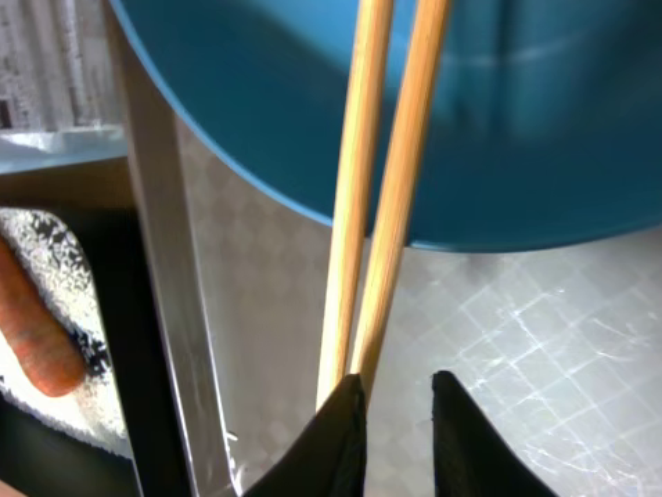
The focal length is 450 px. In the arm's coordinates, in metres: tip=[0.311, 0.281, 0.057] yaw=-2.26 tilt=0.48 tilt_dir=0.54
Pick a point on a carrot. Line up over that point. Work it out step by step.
Carrot: at (50, 359)
Where the gripper would land: (476, 302)
Error right in the image ~ -0.247 m
Error up in the image ~ -0.076 m
Image right, in the arm's axes = (cos(yaw), sin(yaw)) = (cos(-2.26), sin(-2.26)) = (-0.636, -0.772)
Image up, in the arm's axes = (-sin(yaw), cos(yaw)) = (0.772, -0.636)
Move = error right * image right + error up * image up = -0.247 * (-0.636, -0.772) + (-0.076) * (0.772, -0.636) = (0.098, 0.239) m
Target = tip + move = (0.311, 0.281) + (0.098, 0.239) = (0.409, 0.520) m
Length of the move = sqrt(0.098**2 + 0.239**2) = 0.258 m
Lined up before moving (within 0.02 m)? 0.258 >= 0.02, so no
